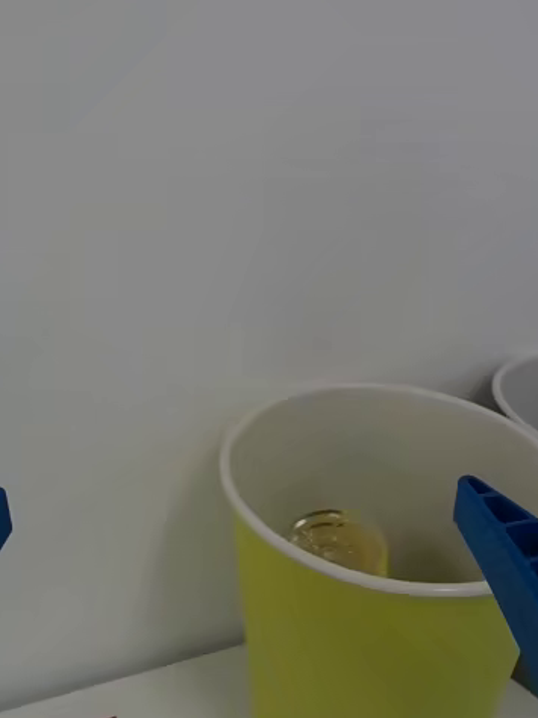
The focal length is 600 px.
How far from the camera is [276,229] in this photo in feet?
1.282

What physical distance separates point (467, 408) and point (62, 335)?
0.933 ft

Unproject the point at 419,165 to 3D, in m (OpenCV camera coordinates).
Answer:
(0.105, -0.135, 0.415)

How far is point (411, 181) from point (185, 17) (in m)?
0.187

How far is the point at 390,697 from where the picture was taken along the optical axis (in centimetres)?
32.6

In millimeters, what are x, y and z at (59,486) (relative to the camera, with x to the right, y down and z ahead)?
(-143, 87, 403)

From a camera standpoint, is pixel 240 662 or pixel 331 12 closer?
pixel 331 12

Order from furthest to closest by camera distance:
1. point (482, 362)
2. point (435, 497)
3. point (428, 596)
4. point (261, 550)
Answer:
point (482, 362), point (435, 497), point (261, 550), point (428, 596)

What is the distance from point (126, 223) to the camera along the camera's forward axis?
351mm

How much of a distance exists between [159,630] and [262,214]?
34.3cm

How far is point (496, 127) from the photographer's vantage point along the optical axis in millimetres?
428

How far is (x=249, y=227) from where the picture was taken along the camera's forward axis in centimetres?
38.3

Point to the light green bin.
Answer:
(375, 661)

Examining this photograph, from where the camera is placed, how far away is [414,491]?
465mm

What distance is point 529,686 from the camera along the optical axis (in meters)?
0.495

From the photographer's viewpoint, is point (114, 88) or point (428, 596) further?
point (114, 88)

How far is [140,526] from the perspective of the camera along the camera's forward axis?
0.441 metres

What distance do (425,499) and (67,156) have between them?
34.6 cm
